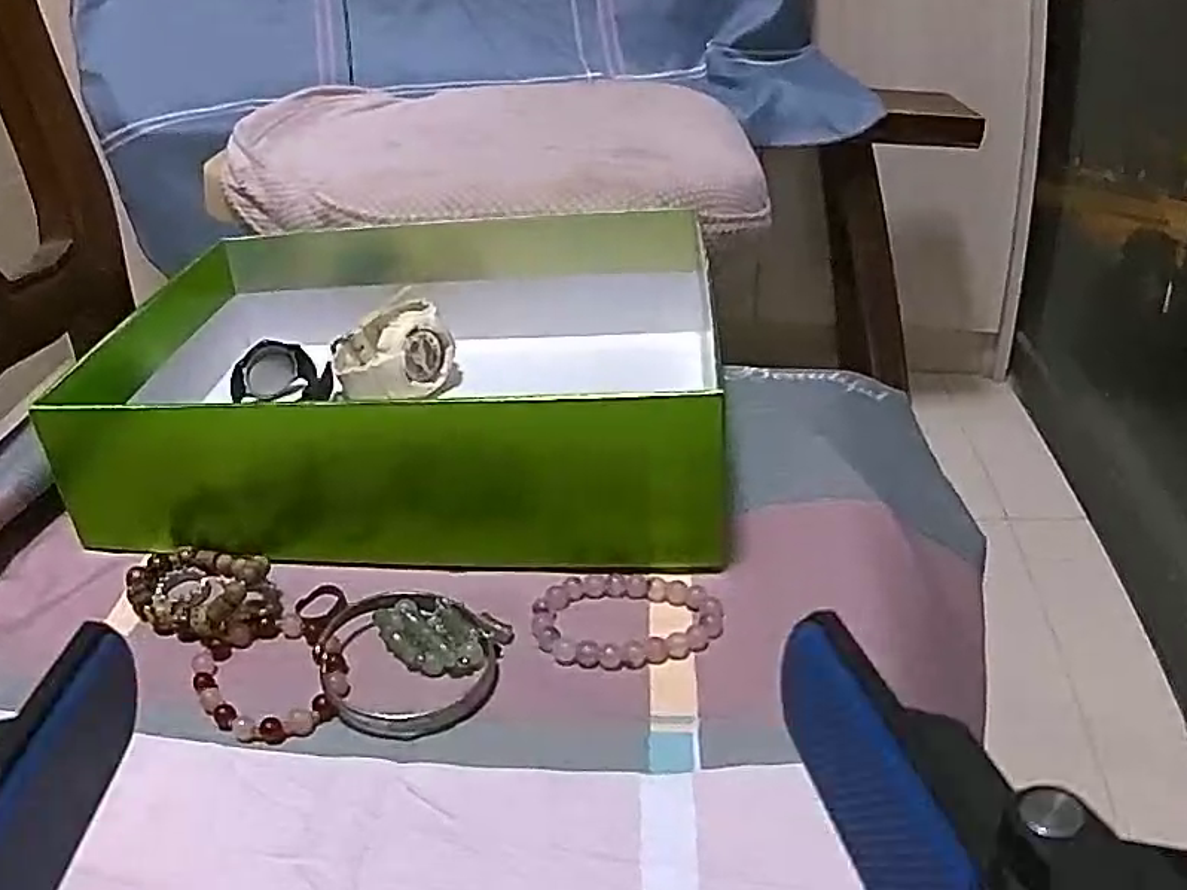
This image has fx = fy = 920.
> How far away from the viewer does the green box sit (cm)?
30.1 cm.
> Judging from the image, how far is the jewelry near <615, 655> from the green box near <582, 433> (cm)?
7.4 cm.
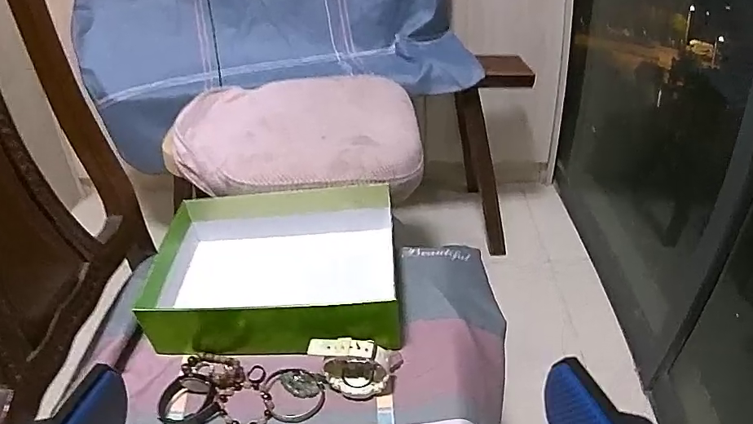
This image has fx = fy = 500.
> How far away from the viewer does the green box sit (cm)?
62.0 cm.
